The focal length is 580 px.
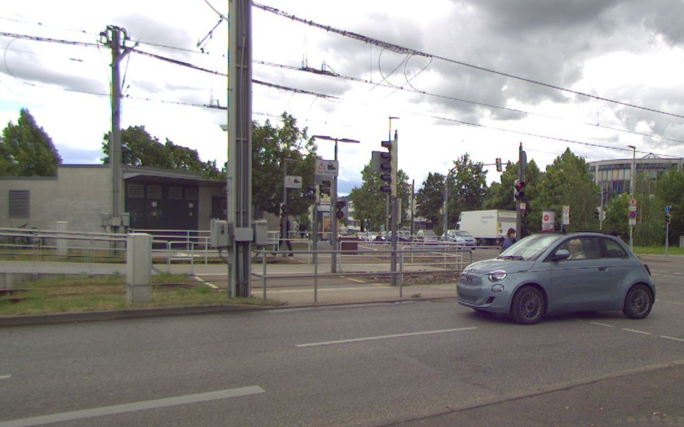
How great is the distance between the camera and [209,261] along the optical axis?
1975cm

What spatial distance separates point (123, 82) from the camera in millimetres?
21305

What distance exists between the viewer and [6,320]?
9.06m

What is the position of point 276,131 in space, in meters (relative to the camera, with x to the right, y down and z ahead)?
(-3.65, -4.52, 34.21)

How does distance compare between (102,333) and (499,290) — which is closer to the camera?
(102,333)

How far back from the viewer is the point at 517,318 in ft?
30.1

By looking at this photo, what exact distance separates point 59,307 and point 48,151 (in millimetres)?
39252

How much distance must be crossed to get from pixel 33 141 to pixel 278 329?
140 ft

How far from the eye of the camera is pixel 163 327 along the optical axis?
8.62m

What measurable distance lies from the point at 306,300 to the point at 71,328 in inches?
159

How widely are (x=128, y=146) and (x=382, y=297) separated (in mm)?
45068

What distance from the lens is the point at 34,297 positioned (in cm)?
1154

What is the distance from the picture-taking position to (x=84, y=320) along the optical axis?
9.24 meters

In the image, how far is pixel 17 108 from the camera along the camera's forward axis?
45261 millimetres

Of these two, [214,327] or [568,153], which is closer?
[214,327]

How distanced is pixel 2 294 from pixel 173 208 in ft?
67.7

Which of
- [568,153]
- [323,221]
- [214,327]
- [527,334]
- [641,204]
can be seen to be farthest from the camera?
[568,153]

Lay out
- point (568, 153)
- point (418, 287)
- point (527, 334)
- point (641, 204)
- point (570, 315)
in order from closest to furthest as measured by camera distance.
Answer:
point (527, 334) < point (570, 315) < point (418, 287) < point (641, 204) < point (568, 153)

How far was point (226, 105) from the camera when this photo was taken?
1154 centimetres

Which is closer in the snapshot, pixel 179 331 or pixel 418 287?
pixel 179 331

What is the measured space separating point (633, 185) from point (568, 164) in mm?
8555

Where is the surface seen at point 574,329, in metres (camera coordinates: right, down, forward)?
(3.45, 1.66, 8.17)

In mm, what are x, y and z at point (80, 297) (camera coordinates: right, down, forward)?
(-4634, 1471, 11129)
